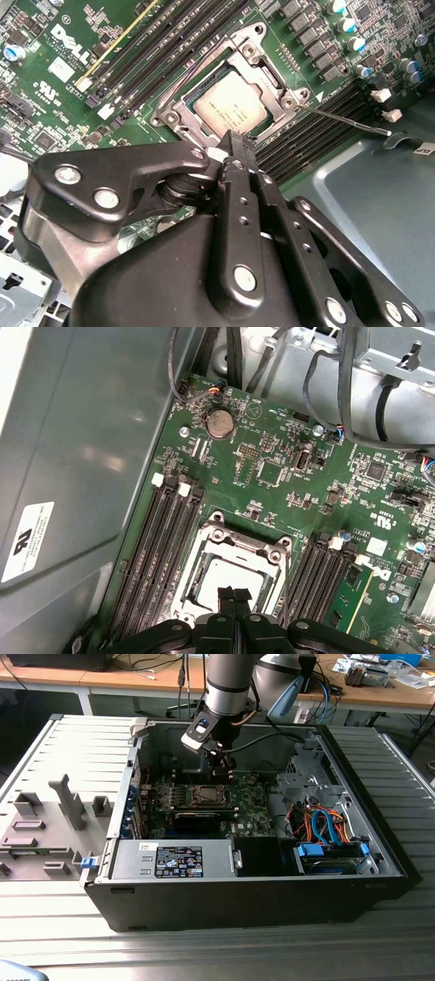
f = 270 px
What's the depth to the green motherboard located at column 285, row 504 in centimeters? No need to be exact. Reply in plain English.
The estimated depth of the green motherboard located at column 285, row 504 from the camera is 21cm.
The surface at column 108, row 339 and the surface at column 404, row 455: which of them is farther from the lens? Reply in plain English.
Ranking the surface at column 108, row 339 and the surface at column 404, row 455 by depth, the farther comes out as the surface at column 404, row 455.
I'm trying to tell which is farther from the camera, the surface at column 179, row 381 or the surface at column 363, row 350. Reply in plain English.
As for the surface at column 179, row 381 and the surface at column 363, row 350, the farther away is the surface at column 179, row 381.
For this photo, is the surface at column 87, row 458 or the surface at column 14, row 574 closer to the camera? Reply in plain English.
Looking at the surface at column 87, row 458 and the surface at column 14, row 574, the camera sits closer to the surface at column 14, row 574.
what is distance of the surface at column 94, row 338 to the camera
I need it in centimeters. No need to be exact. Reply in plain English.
The distance from the camera to the surface at column 94, row 338 is 10cm.
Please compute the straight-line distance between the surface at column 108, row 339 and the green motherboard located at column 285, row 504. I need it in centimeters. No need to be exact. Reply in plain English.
The actual distance between the surface at column 108, row 339 and the green motherboard located at column 285, row 504 is close to 16cm.
